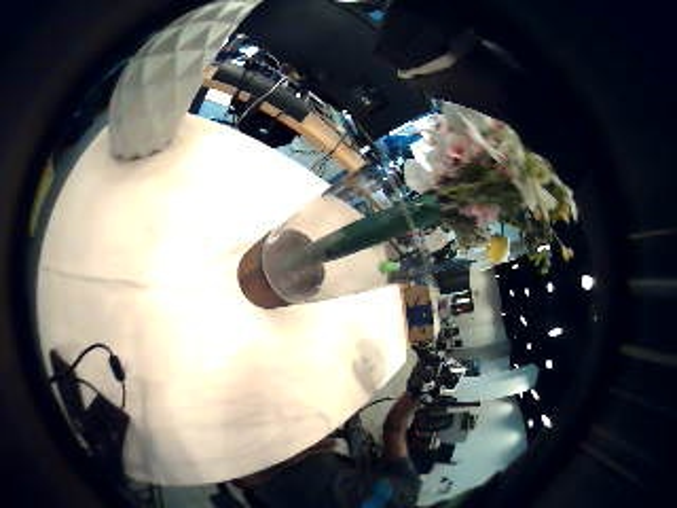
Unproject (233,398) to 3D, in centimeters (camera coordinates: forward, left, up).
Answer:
(22.2, 9.9, -24.8)

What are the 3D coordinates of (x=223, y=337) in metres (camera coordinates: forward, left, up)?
(0.256, 0.116, -0.137)

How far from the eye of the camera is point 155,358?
0.175m

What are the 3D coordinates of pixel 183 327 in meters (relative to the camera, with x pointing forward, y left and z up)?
(0.222, 0.172, -0.110)

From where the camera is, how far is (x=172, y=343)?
0.661ft

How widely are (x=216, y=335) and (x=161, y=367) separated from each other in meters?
0.109

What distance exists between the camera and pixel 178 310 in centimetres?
22.6

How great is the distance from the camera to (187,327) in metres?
0.226

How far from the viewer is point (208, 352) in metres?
0.232

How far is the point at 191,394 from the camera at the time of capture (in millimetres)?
185

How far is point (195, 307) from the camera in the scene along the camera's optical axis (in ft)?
0.804

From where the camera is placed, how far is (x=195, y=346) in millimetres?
223

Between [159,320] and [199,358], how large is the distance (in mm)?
89

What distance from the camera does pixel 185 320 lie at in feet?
0.745
